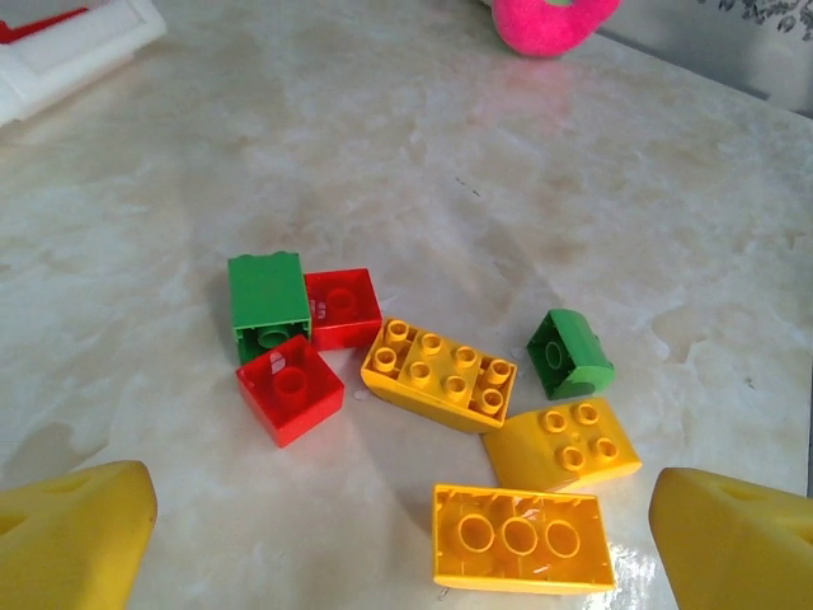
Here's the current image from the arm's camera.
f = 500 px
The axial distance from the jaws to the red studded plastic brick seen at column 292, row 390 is 9.5 cm.
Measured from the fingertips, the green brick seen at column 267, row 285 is 14.1 cm away.
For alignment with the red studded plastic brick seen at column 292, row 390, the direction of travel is left.
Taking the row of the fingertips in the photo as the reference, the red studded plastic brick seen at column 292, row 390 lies above it.
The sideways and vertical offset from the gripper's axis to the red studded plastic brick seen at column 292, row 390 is 4.3 cm to the left and 4.5 cm down.
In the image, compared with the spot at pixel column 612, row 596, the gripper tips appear higher.
